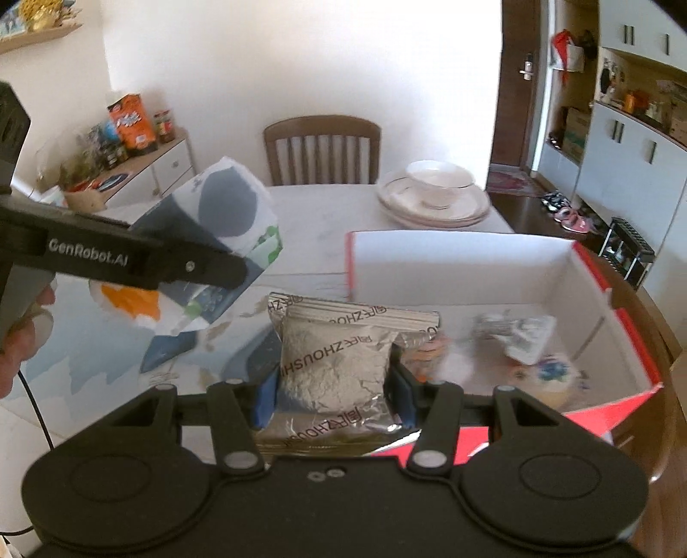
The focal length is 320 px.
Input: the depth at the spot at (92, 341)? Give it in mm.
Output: 371 millimeters
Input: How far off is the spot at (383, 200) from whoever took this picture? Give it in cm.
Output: 50.3 centimeters
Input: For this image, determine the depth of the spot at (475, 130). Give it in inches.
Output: 43.4 inches
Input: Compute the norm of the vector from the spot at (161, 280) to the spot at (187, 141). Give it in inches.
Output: 54.0 inches
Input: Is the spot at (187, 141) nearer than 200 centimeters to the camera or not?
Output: yes
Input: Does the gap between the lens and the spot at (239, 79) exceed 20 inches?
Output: yes
